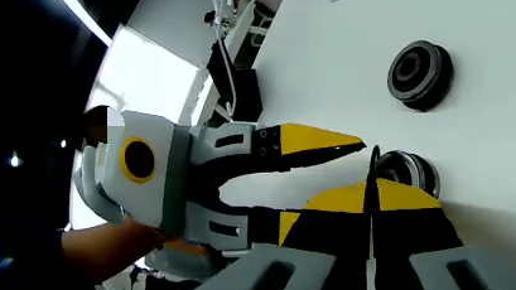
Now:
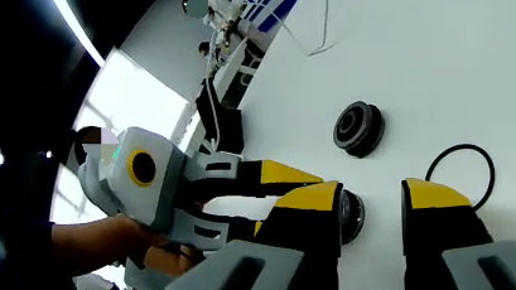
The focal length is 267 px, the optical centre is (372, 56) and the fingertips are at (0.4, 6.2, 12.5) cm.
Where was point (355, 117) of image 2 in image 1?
[418, 60]
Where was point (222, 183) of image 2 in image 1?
[236, 160]
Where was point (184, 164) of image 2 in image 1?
[190, 145]
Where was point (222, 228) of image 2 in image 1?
[241, 222]
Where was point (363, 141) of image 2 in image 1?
[432, 90]
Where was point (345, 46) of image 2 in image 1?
out of view
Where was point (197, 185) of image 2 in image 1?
[207, 168]
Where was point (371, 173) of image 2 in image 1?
[442, 130]
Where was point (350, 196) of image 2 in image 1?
[420, 162]
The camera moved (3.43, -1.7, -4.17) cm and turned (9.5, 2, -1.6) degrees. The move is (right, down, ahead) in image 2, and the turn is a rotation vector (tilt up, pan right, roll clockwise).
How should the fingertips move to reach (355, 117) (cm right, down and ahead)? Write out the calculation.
Match in image 1: (418, 60)
Lens distortion: small
With the camera's turn undone = (418, 60) rotated by (-9.5, -2, 1.6) degrees = (408, 106)
Shift in x = 408 − 355 = 53 px
Pixels from centre = 408 − 372 = 36 px
Depth = (focal length × move right − pixels from centre × move ahead) / shift = (267 × 3.43 − 36 × (-4.17)) / 53 = (915.81 − (-150.12)) / 53 = 1065.93 / 53 = 20.1 cm
Right of the camera = (x − centre x) × depth / focal length = (355 − 372) × 20.1 / 267 = -1.3 cm
Down from the camera = (y − centre y) × depth / focal length = (117 − 56) × 20.1 / 267 = 4.6 cm
Offset = (right, down, depth) − fingertips = (-1.3, 4.6, 20.1) − (0.4, 6.2, 12.5) = (-1.7, -1.6, 7.6) cm
If I closed now, would that point be between the fingertips? no
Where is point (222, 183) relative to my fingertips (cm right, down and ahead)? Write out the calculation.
Match in image 1: (236, 160)
Lens distortion: too large to triangulate
Estimated depth ≈ 16.2 cm
Right of the camera ≈ -11.3 cm
Down from the camera ≈ 9.6 cm
Offset = (right, down, depth) − fingertips = (-11.3, 9.6, 16.2) − (0.4, 6.2, 12.5) = (-11.7, 3.4, 3.7) cm
If I closed now, would that point be between the fingertips? no
